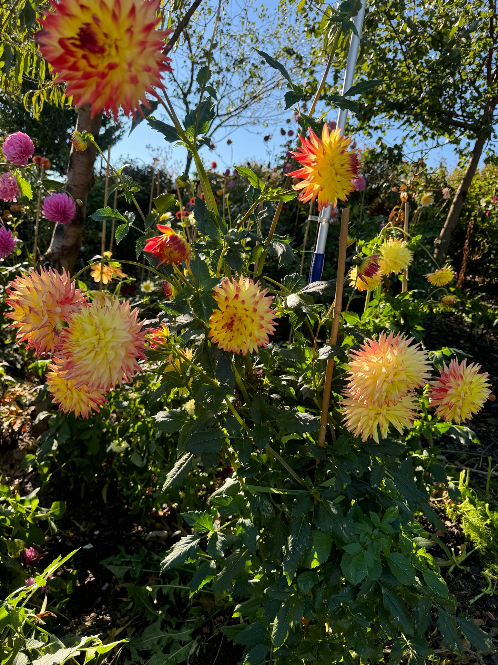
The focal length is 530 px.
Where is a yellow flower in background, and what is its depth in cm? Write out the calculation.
Location: (42, 307)
Edge pixels: (32, 348), (51, 268)
Apparent span = sqrt((51 - 32)^2 + (348 - 268)^2) = 82 px
True span ≈ 12.5 cm
Depth = focal length * true span / apparent span = 530 * 12.5 / 82 = 80.8 cm
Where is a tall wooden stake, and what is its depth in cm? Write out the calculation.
Location: (334, 326)
Edge pixels: (322, 446), (348, 208)
Apparent span = sqrt((348 - 322)^2 + (446 - 208)^2) = 239 px
True span ≈ 41.3 cm
Depth = focal length * true span / apparent span = 530 * 41.3 / 239 = 91.6 cm
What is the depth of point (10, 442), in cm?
189.7
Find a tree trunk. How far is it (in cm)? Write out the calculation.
Location: (76, 189)
Edge pixels: (59, 271), (88, 104)
Apparent span = sqrt((88 - 59)^2 + (271 - 104)^2) = 169 px
True span ≈ 58.7 cm
Depth = focal length * true span / apparent span = 530 * 58.7 / 169 = 184.1 cm
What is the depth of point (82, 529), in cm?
159.1
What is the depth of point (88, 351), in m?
0.741
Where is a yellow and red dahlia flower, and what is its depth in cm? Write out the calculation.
Location: (101, 346)
Edge pixels: (74, 383), (129, 303)
Apparent span = sqrt((129 - 74)^2 + (383 - 303)^2) = 97 px
True span ≈ 13.8 cm
Depth = focal length * true span / apparent span = 530 * 13.8 / 97 = 75.4 cm
